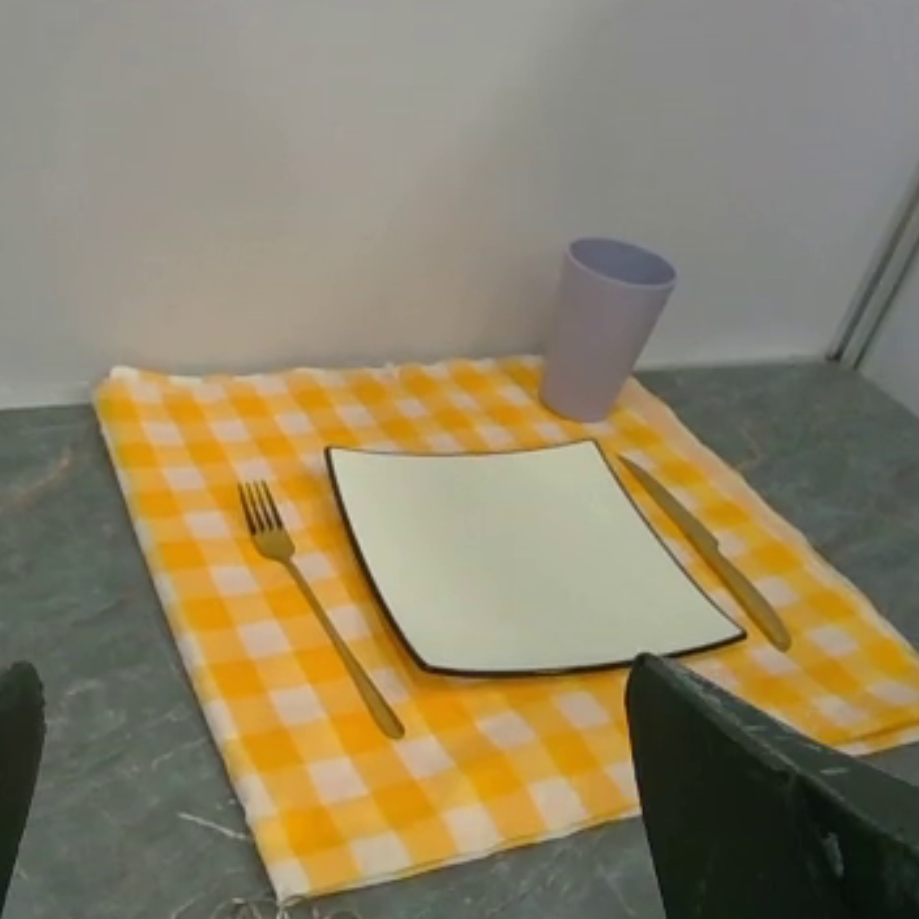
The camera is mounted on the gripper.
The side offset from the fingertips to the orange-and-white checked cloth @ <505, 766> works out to 3.4 in right.
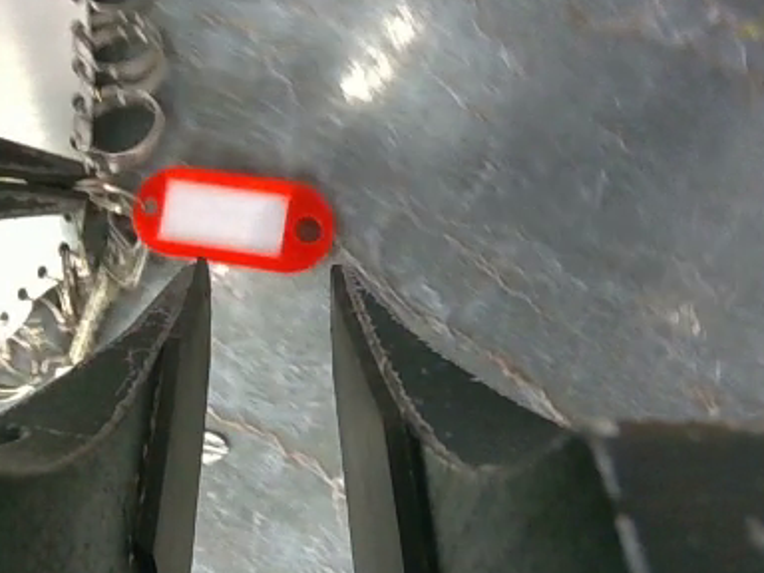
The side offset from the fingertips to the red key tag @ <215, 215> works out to 0.5 in left.
